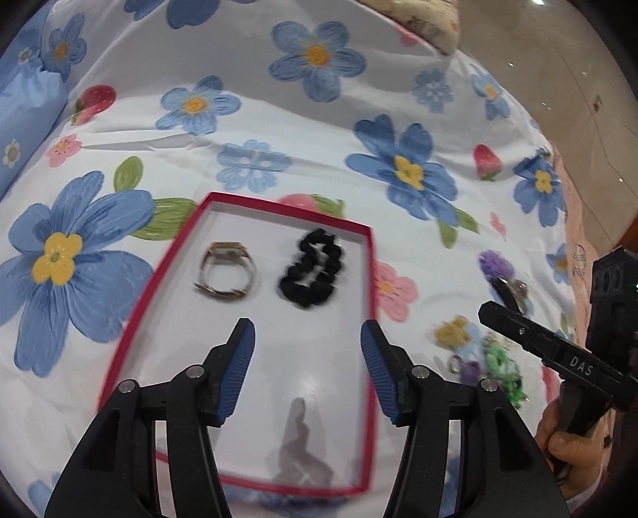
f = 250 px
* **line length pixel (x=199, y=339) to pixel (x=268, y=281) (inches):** 3.6
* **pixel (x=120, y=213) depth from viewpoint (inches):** 9.2
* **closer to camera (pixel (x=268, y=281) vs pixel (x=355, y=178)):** pixel (x=268, y=281)
